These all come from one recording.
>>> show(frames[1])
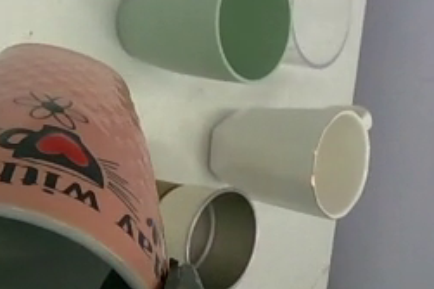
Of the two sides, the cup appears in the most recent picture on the right.
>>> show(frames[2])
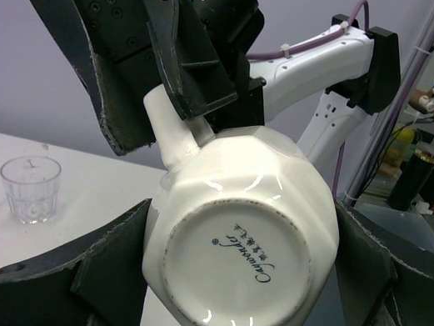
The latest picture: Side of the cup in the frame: left.
